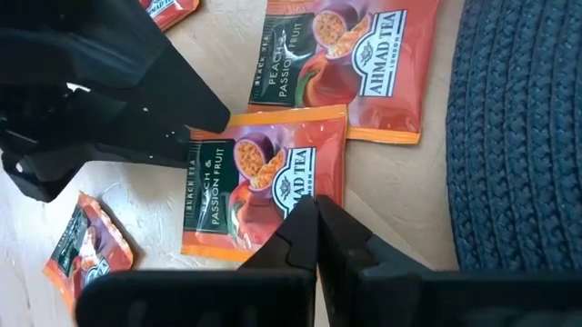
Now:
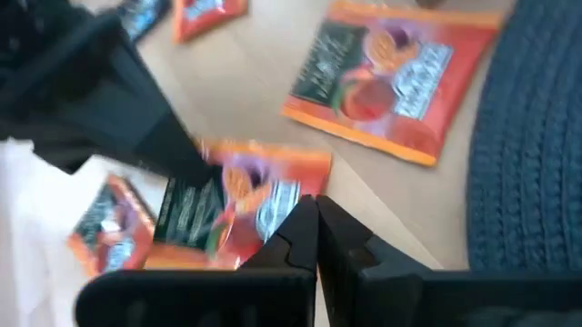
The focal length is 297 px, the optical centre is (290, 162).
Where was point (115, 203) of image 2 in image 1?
[89, 224]
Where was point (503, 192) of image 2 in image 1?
[487, 172]
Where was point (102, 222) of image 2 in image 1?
[77, 246]
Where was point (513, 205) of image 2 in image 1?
[499, 187]
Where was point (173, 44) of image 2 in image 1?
hidden
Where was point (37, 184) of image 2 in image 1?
[15, 213]
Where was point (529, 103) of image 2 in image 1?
[507, 68]
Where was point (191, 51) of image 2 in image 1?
hidden
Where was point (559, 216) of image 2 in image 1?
[553, 194]
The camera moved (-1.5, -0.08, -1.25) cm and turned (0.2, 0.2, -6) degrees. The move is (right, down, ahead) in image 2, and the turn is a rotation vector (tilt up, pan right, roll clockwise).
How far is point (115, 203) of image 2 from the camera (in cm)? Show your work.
Match in image 1: (89, 224)
Lens distortion: small
Without the rotation = (89, 224) rotated by (-0.2, -0.2, 6) degrees = (82, 204)
Shift in x = 82 - 115 = -33 px
Pixels from centre = 82 - 290 = -208 px
Depth = (focal length * move right - pixels from centre * move ahead) / shift = (297 * (-1.5) - (-208) * (-1.25)) / (-33) = (-445.5 - 260) / (-33) = -705.5 / (-33) = 21.4 cm
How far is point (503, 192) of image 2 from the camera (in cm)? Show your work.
Match in image 1: (487, 172)
Lens distortion: small
Without the rotation = (487, 172) rotated by (-0.2, -0.2, 6) degrees = (483, 193)
Shift in x = 483 - 503 = -20 px
Pixels from centre = 483 - 290 = 193 px
Depth = (focal length * move right - pixels from centre * move ahead) / shift = (297 * (-1.5) - 193 * (-1.25)) / (-20) = (-445.5 - (-241.25)) / (-20) = -204.25 / (-20) = 10.2 cm
